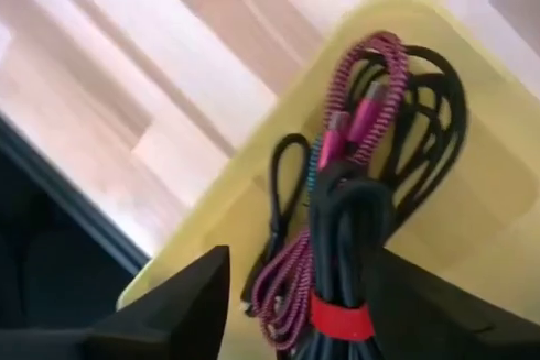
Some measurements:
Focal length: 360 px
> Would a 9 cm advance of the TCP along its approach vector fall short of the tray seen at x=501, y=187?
no
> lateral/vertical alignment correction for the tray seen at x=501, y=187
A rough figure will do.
Move 10 cm right and 0 cm up.
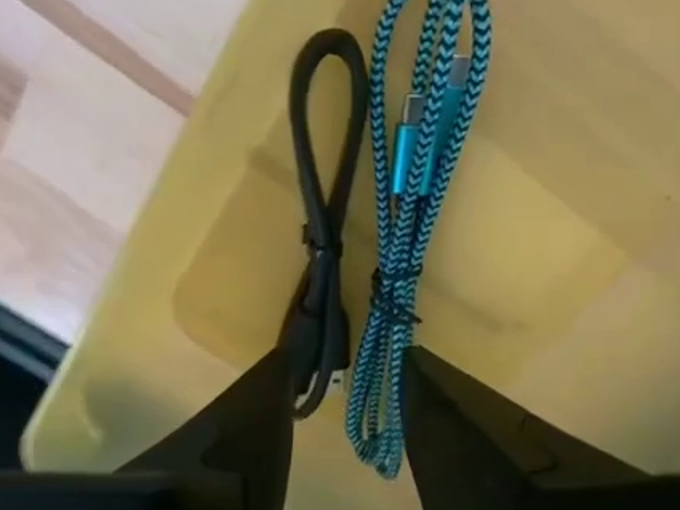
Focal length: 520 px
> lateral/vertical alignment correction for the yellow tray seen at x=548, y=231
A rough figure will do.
Move 6 cm right and 2 cm up.
